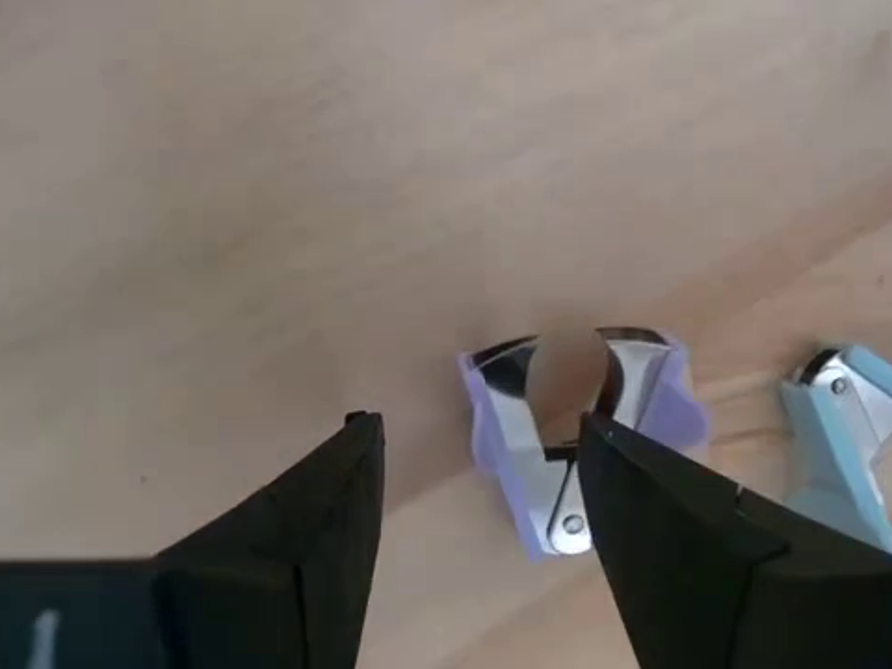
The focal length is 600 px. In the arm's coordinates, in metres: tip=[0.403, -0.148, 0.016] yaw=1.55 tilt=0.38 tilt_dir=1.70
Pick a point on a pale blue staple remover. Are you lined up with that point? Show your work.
Pale blue staple remover: pixel (853, 398)
Going straight down, the gripper lands at: (468, 428)
Offset right in the picture: about 0.105 m
Offset up in the picture: about -0.008 m (as if seen from straight overhead; perspective puts the point's pixel above the landing spot)
Picture right, in the arm's axes = (cos(yaw), sin(yaw)) = (cos(1.55), sin(1.55)) = (0.021, 1.000)
Picture up, in the arm's axes = (-sin(yaw), cos(yaw)) = (-1.000, 0.021)
Move = offset right * picture right + offset up * picture up = 0.105 * (0.021, 1.000) + (-0.008) * (-1.000, 0.021) = (0.010, 0.105) m
Goal = tip + move = (0.403, -0.148) + (0.010, 0.105) = (0.413, -0.043) m
Length of the move = sqrt(0.010^2 + 0.105^2) = 0.105 m
Lined up (within 0.02 m)? 0.105 >= 0.02, so no
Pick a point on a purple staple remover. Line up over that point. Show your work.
Purple staple remover: pixel (645, 400)
Going straight down, the gripper lands at: (468, 428)
Offset right in the picture: about 0.035 m
Offset up in the picture: about 0.004 m
Picture right, in the arm's axes = (cos(yaw), sin(yaw)) = (cos(1.55), sin(1.55)) = (0.021, 1.000)
Picture up, in the arm's axes = (-sin(yaw), cos(yaw)) = (-1.000, 0.021)
Move = offset right * picture right + offset up * picture up = 0.035 * (0.021, 1.000) + 0.004 * (-1.000, 0.021) = (-0.003, 0.035) m
Goal = tip + move = (0.403, -0.148) + (-0.003, 0.035) = (0.400, -0.113) m
Length of the move = sqrt((-0.003)^2 + 0.035^2) = 0.035 m
Lined up before moving (within 0.02 m)? 0.035 >= 0.02, so no
